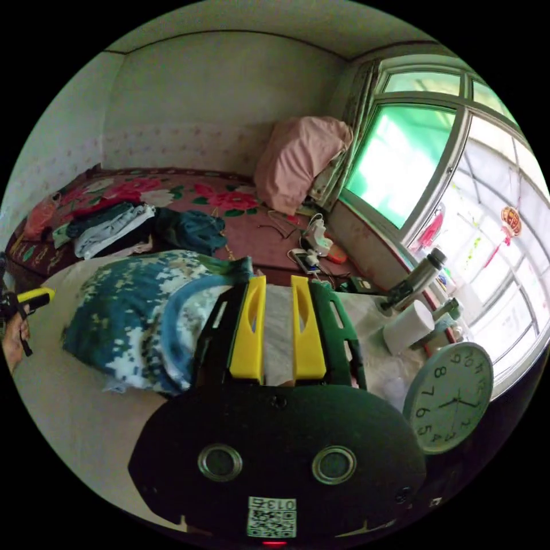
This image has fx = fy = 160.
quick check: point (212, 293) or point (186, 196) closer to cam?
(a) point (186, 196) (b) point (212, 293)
b
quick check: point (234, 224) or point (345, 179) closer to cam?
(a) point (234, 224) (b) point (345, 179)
a
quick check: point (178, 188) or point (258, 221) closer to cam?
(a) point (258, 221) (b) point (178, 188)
a
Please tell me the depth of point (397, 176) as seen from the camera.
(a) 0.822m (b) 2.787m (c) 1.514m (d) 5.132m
a
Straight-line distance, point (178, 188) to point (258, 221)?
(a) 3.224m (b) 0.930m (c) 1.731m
b
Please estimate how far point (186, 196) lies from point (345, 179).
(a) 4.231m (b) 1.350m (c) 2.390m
b
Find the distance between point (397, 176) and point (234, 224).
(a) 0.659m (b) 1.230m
b
